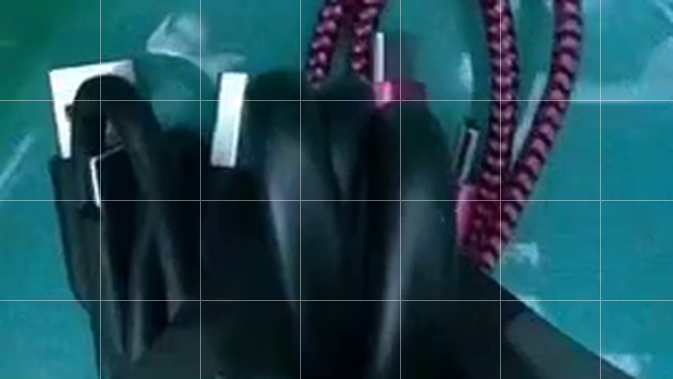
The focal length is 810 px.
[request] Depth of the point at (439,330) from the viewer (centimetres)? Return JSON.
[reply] {"result_cm": 7}
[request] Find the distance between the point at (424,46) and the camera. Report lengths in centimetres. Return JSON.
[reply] {"result_cm": 13}
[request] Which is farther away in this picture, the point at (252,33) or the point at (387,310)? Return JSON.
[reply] {"result": "point at (252,33)"}
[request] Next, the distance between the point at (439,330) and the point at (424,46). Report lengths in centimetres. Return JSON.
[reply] {"result_cm": 7}
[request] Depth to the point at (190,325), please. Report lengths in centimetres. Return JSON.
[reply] {"result_cm": 7}
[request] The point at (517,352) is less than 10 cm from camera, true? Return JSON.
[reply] {"result": true}
